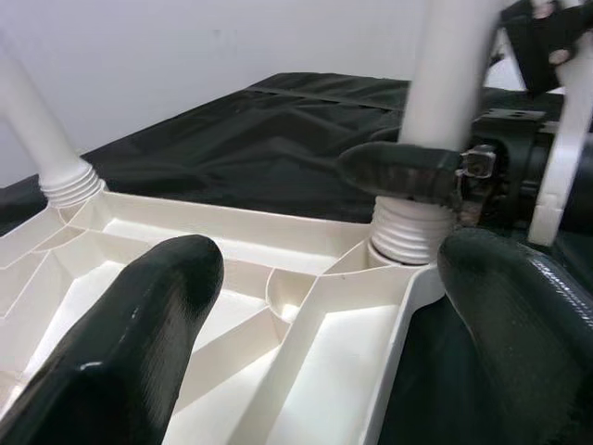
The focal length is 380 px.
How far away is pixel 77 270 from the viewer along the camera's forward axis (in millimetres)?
287

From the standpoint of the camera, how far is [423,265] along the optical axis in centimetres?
20.3

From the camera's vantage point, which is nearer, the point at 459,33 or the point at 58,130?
the point at 459,33

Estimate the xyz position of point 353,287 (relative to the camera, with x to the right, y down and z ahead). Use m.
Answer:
(0.030, 0.038, 0.214)

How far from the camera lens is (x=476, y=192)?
164 millimetres

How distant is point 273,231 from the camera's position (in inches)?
10.76

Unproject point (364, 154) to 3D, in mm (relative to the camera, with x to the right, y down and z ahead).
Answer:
(31, -31, 179)

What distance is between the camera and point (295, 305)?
0.764 feet

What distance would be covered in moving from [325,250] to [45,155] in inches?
9.70

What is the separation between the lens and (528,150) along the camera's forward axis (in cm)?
15.4

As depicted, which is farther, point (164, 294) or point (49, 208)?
point (49, 208)

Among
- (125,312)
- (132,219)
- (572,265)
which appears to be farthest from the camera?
(132,219)

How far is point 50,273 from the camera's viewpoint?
0.875ft

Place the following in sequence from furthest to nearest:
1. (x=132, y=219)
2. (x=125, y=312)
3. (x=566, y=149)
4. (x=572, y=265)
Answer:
(x=132, y=219), (x=572, y=265), (x=566, y=149), (x=125, y=312)

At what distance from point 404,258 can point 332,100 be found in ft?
1.402

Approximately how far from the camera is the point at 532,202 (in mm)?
155

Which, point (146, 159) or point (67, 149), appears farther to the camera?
point (146, 159)

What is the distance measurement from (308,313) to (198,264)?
131 millimetres

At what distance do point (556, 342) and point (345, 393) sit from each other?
0.445 feet

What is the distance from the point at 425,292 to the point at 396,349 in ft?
0.135

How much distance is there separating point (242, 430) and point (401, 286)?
0.354ft

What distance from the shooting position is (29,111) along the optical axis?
0.300 metres

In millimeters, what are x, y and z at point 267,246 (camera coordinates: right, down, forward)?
(-24, 19, 282)
